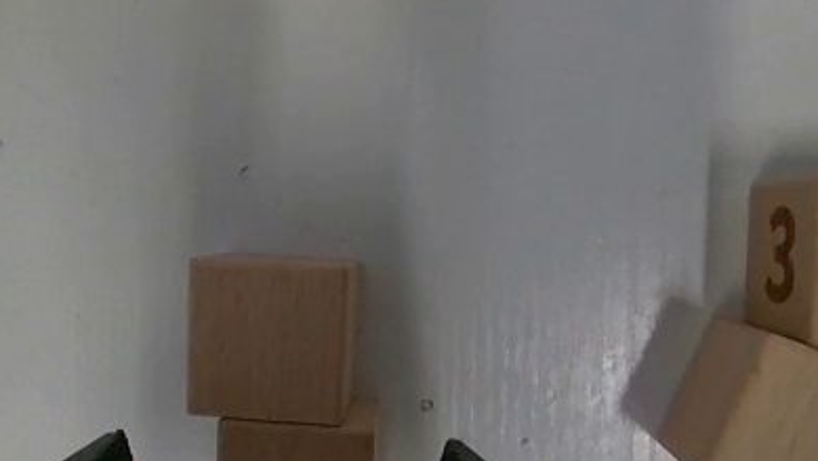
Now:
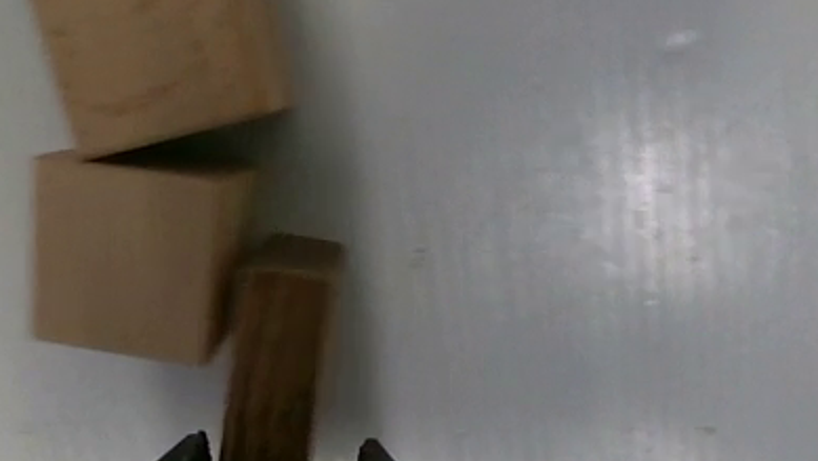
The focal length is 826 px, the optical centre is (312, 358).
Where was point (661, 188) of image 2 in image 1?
out of view
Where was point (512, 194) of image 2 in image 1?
out of view
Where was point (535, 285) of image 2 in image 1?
out of view
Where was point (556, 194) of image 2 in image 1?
out of view
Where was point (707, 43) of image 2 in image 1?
out of view
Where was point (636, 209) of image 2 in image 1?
out of view
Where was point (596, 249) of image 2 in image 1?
out of view
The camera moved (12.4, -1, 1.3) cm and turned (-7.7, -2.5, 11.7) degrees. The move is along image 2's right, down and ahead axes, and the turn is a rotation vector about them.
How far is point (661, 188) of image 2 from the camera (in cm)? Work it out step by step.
Match in image 1: out of view, so can't triangulate
Estimated depth ≈ 14.2 cm
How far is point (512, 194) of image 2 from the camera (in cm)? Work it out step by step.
Match in image 1: out of view, so can't triangulate
Estimated depth ≈ 14.5 cm
